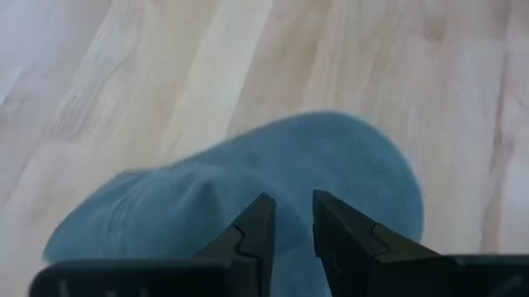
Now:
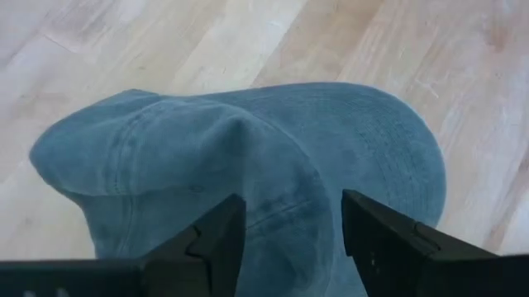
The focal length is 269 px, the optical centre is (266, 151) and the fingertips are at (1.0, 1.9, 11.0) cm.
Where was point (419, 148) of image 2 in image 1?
[381, 159]
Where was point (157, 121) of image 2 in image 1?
[141, 199]
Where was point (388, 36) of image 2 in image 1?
[335, 61]
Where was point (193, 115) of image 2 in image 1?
[170, 186]
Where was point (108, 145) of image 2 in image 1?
[104, 231]
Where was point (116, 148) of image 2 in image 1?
[111, 232]
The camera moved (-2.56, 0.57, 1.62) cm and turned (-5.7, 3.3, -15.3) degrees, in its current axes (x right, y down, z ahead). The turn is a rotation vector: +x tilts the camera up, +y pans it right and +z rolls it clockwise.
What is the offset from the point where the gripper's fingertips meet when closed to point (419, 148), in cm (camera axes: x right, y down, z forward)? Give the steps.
In image 1: (381, 159)
Lens distortion: small
Without the rotation = (381, 159) rotated by (5.7, -3.3, 15.3) degrees = (360, 160)
Parallax in x = 360 - 419 = -59 px
Pixels from centre = 360 - 266 = 94 px
Depth = (focal length * move right - pixels from centre * move ahead) / parallax = (269 * (-2.56) - 94 * 1.62) / (-59) = (-688.64 - 152.28) / (-59) = -840.92 / (-59) = 14.3 cm
Right of the camera = (x - centre x) * depth / focal length = (419 - 266) * 14.3 / 269 = 8.1 cm
Down from the camera = (y - centre y) * depth / focal length = (148 - 151) * 14.3 / 269 = -0.2 cm
From the fingertips = (right, down, depth) - fingertips = (8.1, -0.2, 14.3) - (1.0, 1.9, 11.0) = (7.1, -2.1, 3.3) cm
Between the fingers? no
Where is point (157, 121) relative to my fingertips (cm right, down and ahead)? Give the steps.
In image 1: (141, 199)
Lens distortion: small
Without the rotation = (141, 199) rotated by (5.7, -3.3, 15.3) degrees = (118, 136)
Parallax in x = 118 - 157 = -39 px
Pixels from centre = 118 - 266 = -148 px
Depth = (focal length * move right - pixels from centre * move ahead) / parallax = (269 * (-2.56) - (-148) * 1.62) / (-39) = (-688.64 - (-239.76)) / (-39) = -448.88 / (-39) = 11.5 cm
Right of the camera = (x - centre x) * depth / focal length = (157 - 266) * 11.5 / 269 = -4.7 cm
Down from the camera = (y - centre y) * depth / focal length = (121 - 151) * 11.5 / 269 = -1.3 cm
From the fingertips = (right, down, depth) - fingertips = (-4.7, -1.3, 11.5) - (1.0, 1.9, 11.0) = (-5.7, -3.2, 0.5) cm
Between the fingers? no
